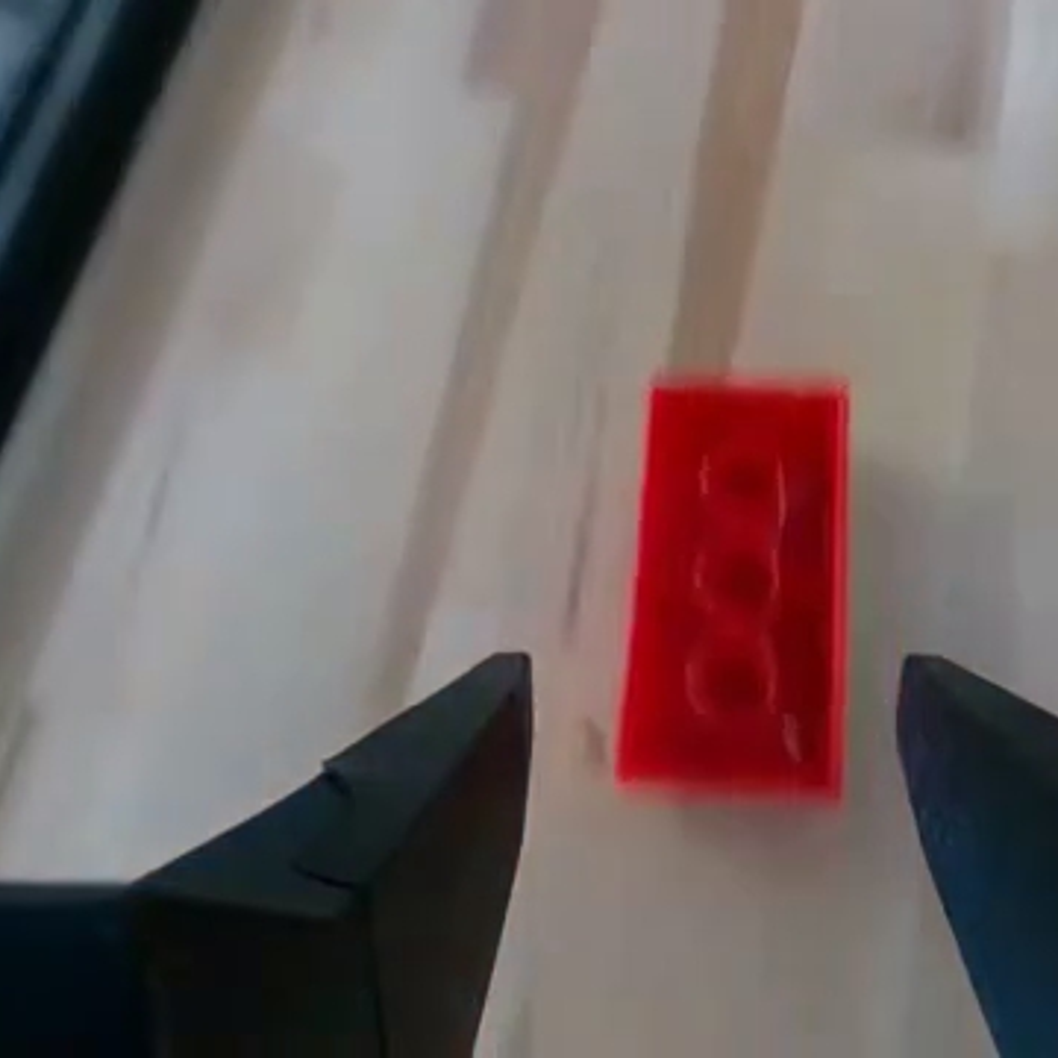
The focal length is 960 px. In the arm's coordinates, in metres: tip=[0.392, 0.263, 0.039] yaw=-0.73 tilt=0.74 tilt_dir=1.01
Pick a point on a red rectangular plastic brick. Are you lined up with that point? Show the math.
Red rectangular plastic brick: at (733, 718)
Spot straight below the gripper: (745, 744)
Error right in the image ≈ -0.001 m
Error up in the image ≈ 0.004 m
Image right, in the arm's axes = (cos(yaw), sin(yaw)) = (cos(-0.73), sin(-0.73)) = (0.745, -0.667)
Image up, in the arm's axes = (-sin(yaw), cos(yaw)) = (0.667, 0.745)
Move = error right × image right + error up × image up = -0.001 × (0.745, -0.667) + 0.004 × (0.667, 0.745) = (0.002, 0.004) m
New position = tip + move = (0.392, 0.263) + (0.002, 0.004) = (0.394, 0.267) m
Length of the move = √(0.002² + 0.004²) = 0.004 m
Lined up (within 0.02 m)? 0.004 < 0.02, so yes
